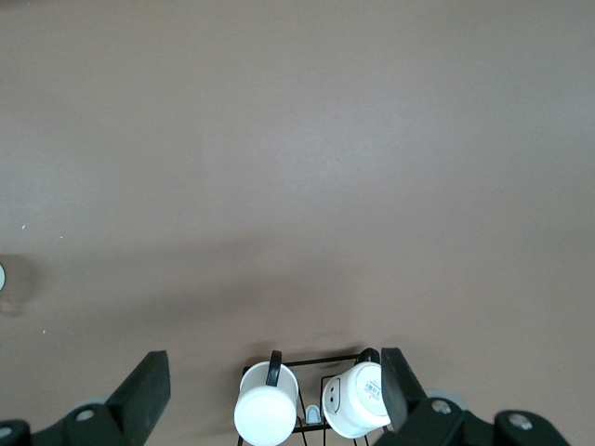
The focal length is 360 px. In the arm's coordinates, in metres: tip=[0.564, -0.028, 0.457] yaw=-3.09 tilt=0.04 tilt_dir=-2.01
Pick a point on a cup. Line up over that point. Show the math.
Cup: pixel (265, 413)
Where the gripper would land: (286, 236)
Offset right in the image ≈ -0.032 m
Offset up in the image ≈ -0.224 m
Image right, in the arm's axes = (cos(yaw), sin(yaw)) = (cos(-3.09), sin(-3.09)) = (-0.999, -0.052)
Image up, in the arm's axes = (-sin(yaw), cos(yaw)) = (0.052, -0.999)
Move = offset right × image right + offset up × image up = -0.032 × (-0.999, -0.052) + (-0.224) × (0.052, -0.999) = (0.020, 0.225) m
Goal = tip + move = (0.564, -0.028) + (0.020, 0.225) = (0.584, 0.197) m
Length of the move = √(0.020² + 0.225²) = 0.226 m
Already lined up (within 0.02 m)? 0.226 ≥ 0.02, so no
